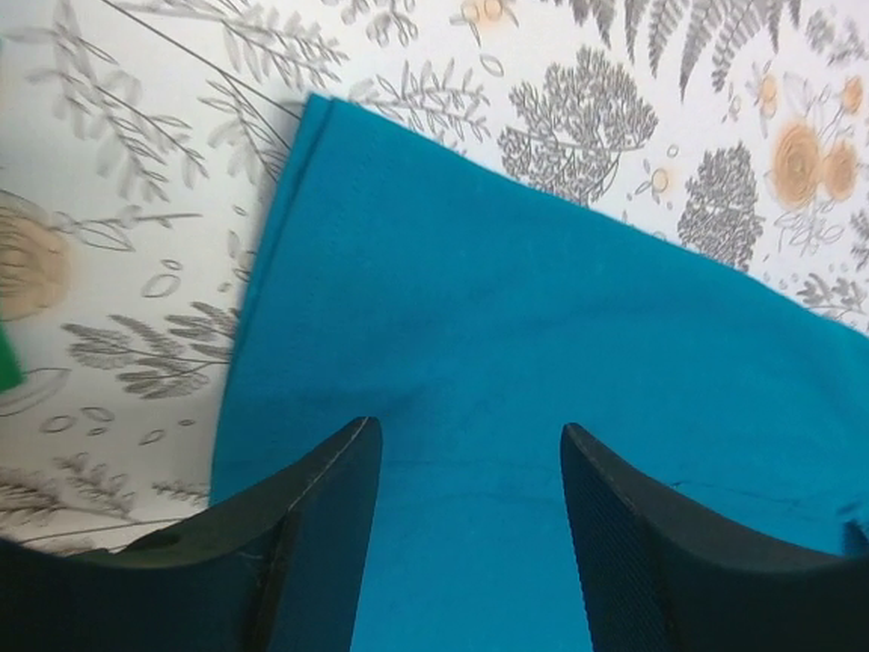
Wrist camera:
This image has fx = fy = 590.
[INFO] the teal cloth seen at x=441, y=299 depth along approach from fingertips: 5 centimeters
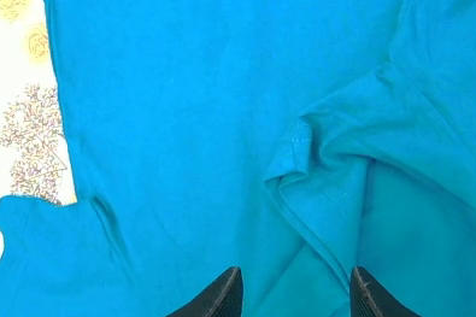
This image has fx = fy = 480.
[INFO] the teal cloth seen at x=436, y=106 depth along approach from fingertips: 9 centimeters
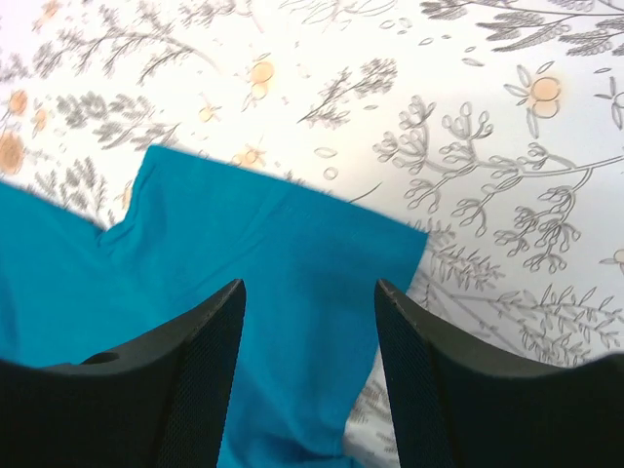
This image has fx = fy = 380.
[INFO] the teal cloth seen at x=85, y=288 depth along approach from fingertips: 6 centimeters
